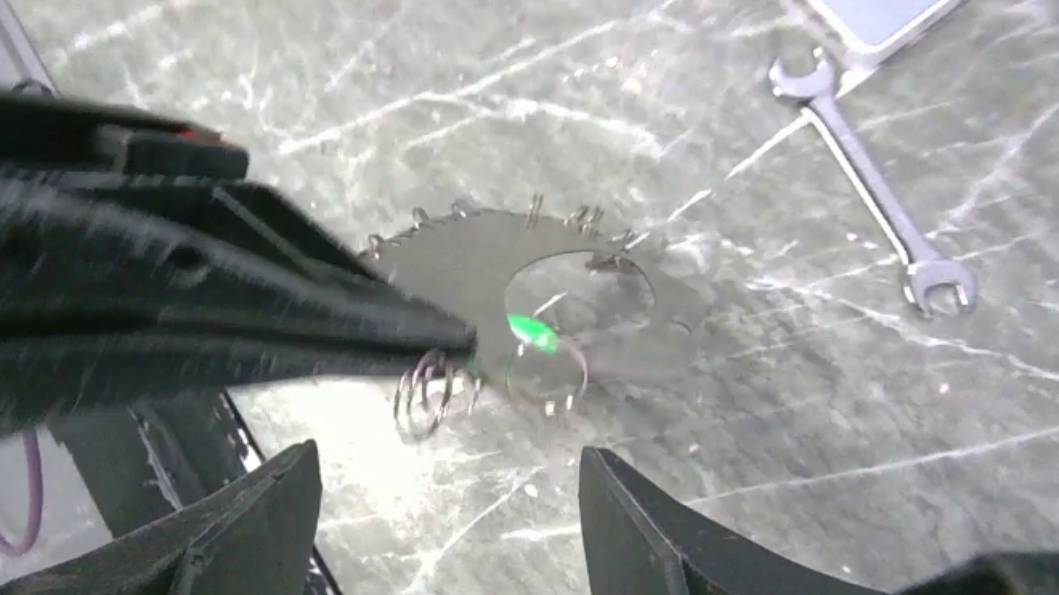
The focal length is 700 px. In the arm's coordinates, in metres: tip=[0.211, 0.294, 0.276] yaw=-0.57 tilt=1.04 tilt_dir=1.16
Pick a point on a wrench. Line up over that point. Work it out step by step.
Wrench: pixel (934, 271)
Going straight down, the gripper lands at: (586, 470)
Error right in the picture: about 0.186 m
Error up in the picture: about 0.104 m
Picture right, in the arm's axes = (cos(yaw), sin(yaw)) = (cos(-0.57), sin(-0.57)) = (0.842, -0.540)
Picture up, in the arm's axes = (-sin(yaw), cos(yaw)) = (0.540, 0.842)
Move = error right * picture right + error up * picture up = 0.186 * (0.842, -0.540) + 0.104 * (0.540, 0.842) = (0.213, -0.013) m
Target = tip + move = (0.211, 0.294) + (0.213, -0.013) = (0.424, 0.281) m
Distance to move = sqrt(0.213^2 + (-0.013)^2) = 0.213 m
Lined up already (within 0.02 m)? 0.213 >= 0.02, so no
